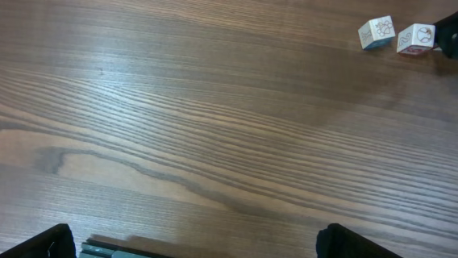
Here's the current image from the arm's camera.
Query: Needed: the hand-frame displacement taking the fingertips to the dog cube near (376, 32).
Result: In gripper coordinates, the offset from the fingertips to the dog cube near (376, 32) is 24.3 centimeters to the right, 5.5 centimeters up and 32.0 centimeters forward.
